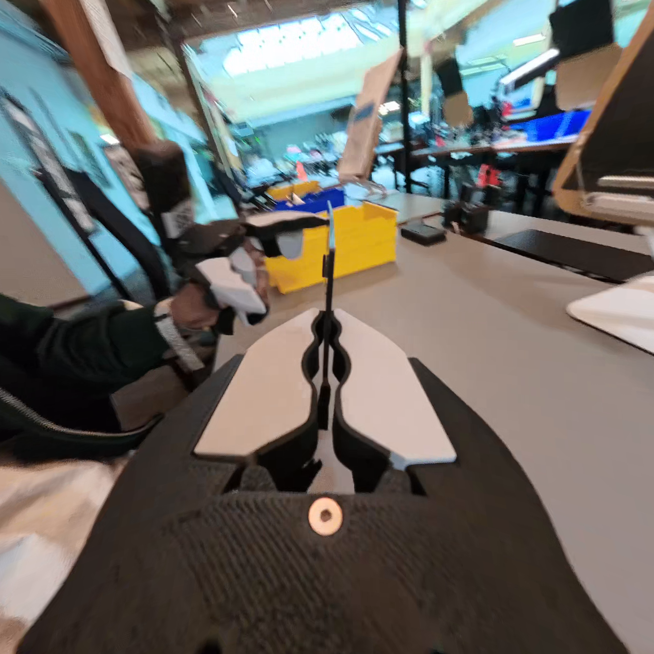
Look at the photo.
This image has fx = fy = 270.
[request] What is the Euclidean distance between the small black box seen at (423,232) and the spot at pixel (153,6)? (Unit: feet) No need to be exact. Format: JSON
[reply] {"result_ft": 21}
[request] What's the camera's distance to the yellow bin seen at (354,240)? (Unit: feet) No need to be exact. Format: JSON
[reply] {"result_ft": 2}
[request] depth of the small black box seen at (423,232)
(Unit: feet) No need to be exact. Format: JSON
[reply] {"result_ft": 2}
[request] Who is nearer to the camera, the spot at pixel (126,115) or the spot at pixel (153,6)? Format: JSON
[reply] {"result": "spot at pixel (126,115)"}
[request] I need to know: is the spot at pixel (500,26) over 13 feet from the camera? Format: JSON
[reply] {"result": true}
